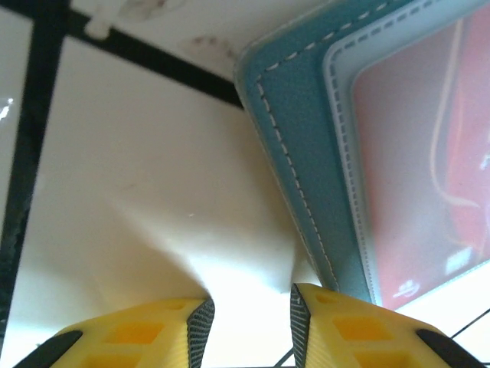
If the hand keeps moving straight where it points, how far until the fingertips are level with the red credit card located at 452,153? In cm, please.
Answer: 0.7
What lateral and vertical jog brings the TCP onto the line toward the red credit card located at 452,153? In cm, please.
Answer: right by 5.5, up by 4.4
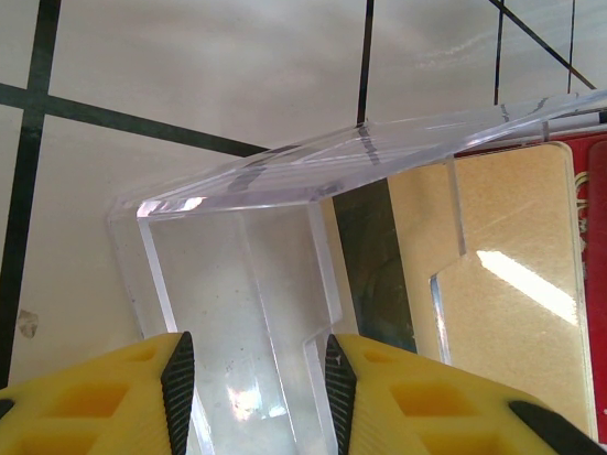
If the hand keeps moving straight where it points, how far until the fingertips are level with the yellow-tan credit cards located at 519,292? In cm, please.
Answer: 0.9
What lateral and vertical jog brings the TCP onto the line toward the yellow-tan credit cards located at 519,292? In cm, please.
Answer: right by 5.9, up by 0.9
